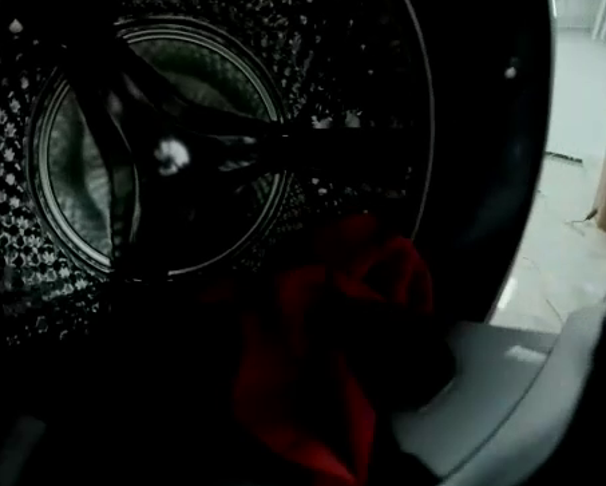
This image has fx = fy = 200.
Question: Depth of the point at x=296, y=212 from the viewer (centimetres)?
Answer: Maybe 45.1 centimetres.

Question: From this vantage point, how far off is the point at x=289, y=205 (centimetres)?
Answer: It's about 46.5 centimetres away.

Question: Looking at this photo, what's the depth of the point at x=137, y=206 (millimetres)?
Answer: The camera is 314 millimetres from the point at x=137, y=206.

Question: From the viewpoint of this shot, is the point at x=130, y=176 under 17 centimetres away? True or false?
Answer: false

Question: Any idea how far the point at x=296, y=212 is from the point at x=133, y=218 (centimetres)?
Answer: 33.8 centimetres

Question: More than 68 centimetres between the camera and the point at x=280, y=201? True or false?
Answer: false

